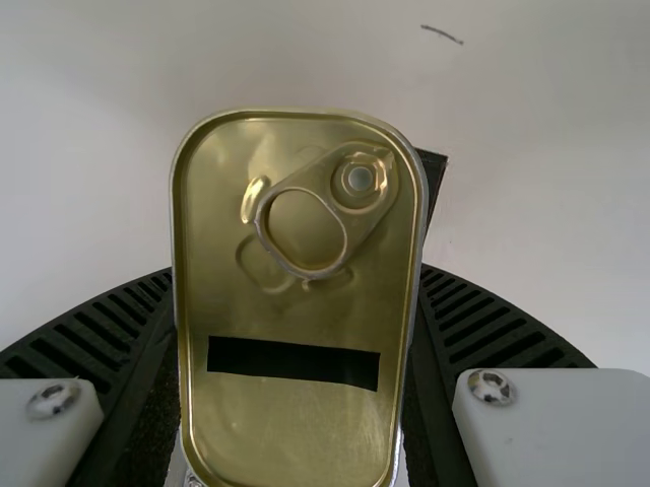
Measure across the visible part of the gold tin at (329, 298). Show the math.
Physical span ≈ 5.8 cm
Opposite edges: (175, 298), (416, 298)
Apparent span = 416 − 175 = 241 px
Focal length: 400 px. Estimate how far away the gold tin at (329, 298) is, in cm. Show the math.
Depth = focal length × physical span ÷ apparent span = 400 × 5.8 ÷ 241 = 9.6 cm
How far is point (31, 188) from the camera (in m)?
0.213
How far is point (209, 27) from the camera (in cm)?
19.7
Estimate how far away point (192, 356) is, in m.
0.099
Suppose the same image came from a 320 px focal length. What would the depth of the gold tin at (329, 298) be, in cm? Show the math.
Depth = focal length × physical span ÷ apparent span = 320 × 5.8 ÷ 241 = 7.7 cm
